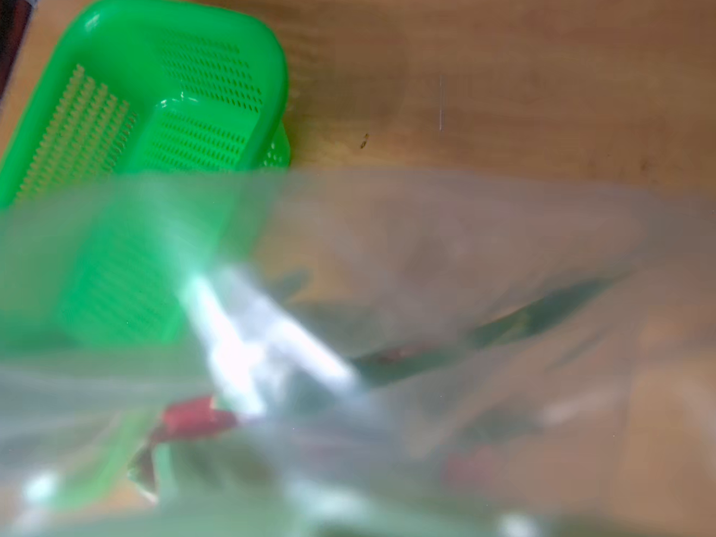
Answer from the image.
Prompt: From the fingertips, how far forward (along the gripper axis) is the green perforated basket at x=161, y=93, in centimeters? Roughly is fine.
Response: 40

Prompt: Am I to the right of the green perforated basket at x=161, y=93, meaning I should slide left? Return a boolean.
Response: true

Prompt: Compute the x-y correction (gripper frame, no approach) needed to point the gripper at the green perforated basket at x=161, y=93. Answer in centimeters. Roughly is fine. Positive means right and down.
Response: -17, -10

